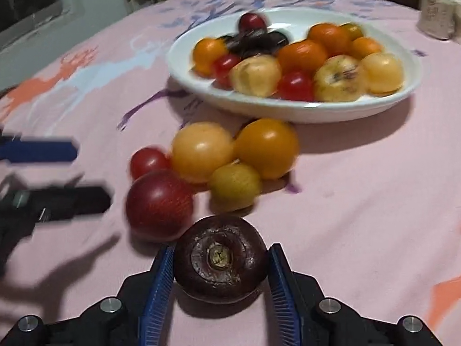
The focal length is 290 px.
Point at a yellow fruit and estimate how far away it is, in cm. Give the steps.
Location: (233, 184)
Opposite edges: (210, 192), (260, 180)
Size in the image = sqrt((260 - 210)**2 + (192 - 180)**2) = 51 px
Physical size ~ 2.9 cm
Distance from the camera = focal length * physical size / size in the image = 290 * 2.9 / 51 = 16.5 cm
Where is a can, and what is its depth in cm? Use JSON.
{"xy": [437, 8], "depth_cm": 31.5}
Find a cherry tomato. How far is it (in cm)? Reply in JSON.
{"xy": [295, 86], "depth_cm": 19.9}
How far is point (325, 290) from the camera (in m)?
0.124
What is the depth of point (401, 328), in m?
0.061
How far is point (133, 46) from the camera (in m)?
0.377
